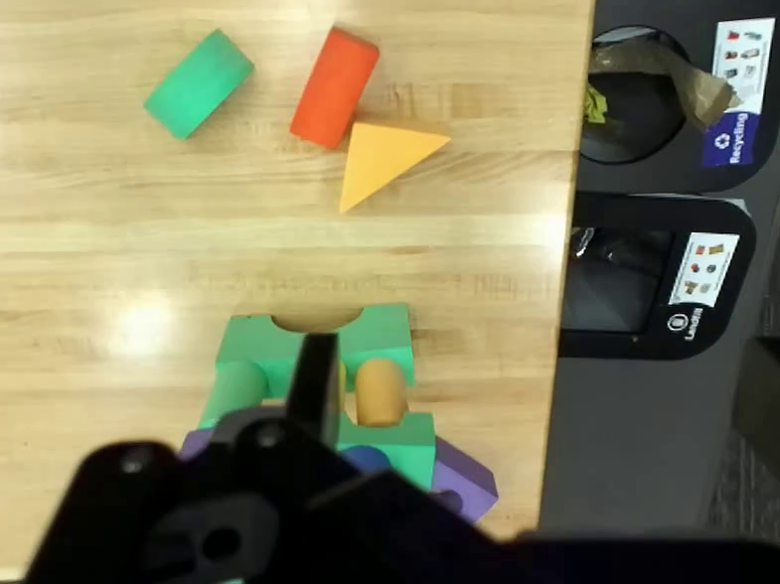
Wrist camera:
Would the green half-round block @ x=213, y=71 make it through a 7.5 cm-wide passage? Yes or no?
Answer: Yes
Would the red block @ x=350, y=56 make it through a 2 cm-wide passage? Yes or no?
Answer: No
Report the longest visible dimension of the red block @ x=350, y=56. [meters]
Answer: About 0.076 m.
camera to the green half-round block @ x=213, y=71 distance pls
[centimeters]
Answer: Somewhere near 49.6 cm.
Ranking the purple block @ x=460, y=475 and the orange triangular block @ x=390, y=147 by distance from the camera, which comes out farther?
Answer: I think the purple block.
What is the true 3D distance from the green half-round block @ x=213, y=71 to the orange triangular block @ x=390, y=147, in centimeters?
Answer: About 13.1 cm.
